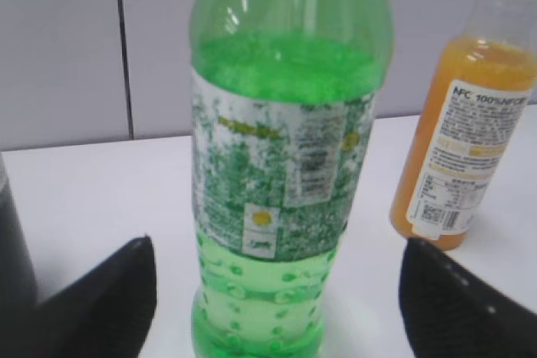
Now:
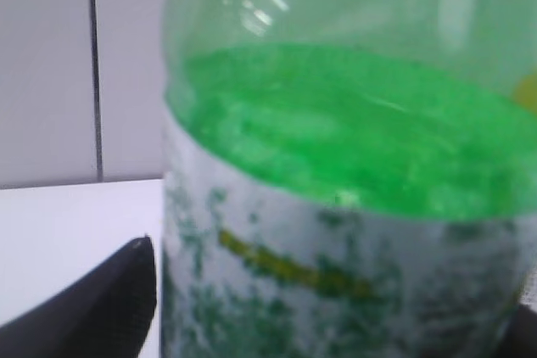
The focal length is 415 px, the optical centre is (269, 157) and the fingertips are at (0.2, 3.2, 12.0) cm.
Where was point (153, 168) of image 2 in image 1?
[169, 129]
